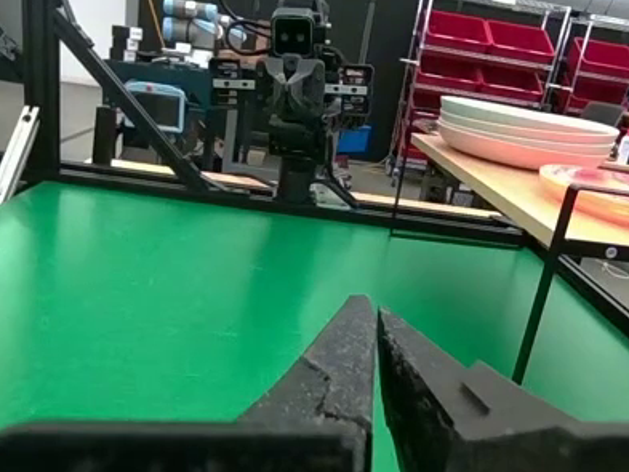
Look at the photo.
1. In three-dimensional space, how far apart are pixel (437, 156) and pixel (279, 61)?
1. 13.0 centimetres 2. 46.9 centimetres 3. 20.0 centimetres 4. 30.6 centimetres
3
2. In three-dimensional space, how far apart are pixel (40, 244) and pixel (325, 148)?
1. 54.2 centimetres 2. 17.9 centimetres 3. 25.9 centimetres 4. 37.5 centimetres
4
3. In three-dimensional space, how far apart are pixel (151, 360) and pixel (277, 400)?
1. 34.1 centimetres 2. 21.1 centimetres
1
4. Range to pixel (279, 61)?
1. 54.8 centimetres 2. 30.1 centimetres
1
